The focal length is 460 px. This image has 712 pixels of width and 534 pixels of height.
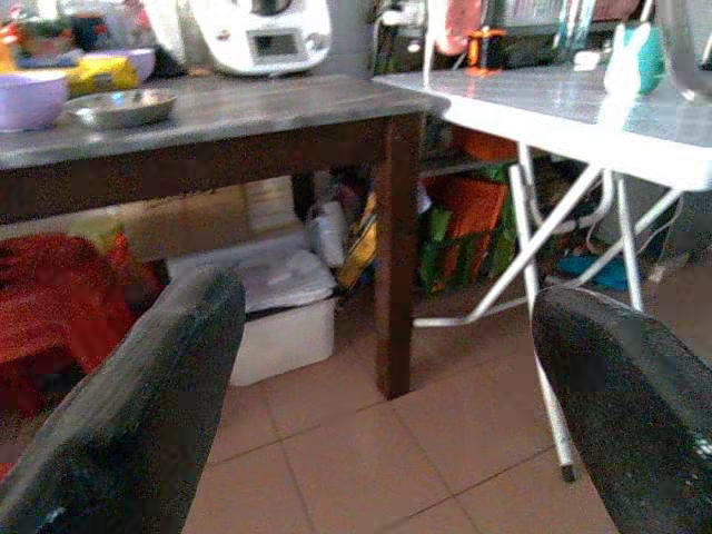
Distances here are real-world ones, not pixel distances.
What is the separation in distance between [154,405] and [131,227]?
116.9 centimetres

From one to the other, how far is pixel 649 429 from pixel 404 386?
3.624 ft

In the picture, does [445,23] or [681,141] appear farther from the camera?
[445,23]

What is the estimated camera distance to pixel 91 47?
1.013m

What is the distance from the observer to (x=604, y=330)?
0.078 metres

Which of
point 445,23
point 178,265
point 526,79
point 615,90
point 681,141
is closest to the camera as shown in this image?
point 681,141

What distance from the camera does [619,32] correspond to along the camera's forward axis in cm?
69.1

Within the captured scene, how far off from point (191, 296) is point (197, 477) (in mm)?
32

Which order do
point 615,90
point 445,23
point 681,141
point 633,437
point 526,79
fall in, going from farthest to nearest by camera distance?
point 445,23
point 526,79
point 615,90
point 681,141
point 633,437

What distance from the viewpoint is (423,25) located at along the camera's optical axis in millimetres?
1061

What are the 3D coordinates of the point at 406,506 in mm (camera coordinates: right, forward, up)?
(89, 896, -475)

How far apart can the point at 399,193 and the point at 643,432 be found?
780 millimetres

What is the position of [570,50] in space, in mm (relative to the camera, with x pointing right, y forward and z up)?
(534, 1150, 559)

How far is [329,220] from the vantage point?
4.075 ft

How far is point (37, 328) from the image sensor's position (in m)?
0.801

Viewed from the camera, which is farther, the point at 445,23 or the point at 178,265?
the point at 178,265

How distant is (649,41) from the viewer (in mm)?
664

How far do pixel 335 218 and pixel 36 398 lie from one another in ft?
2.847

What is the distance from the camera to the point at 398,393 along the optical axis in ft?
3.717

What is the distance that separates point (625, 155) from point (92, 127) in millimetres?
687

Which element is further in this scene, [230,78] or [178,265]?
[178,265]

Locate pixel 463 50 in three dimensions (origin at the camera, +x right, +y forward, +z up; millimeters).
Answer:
(235, 1040, 504)

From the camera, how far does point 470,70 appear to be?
0.998 metres
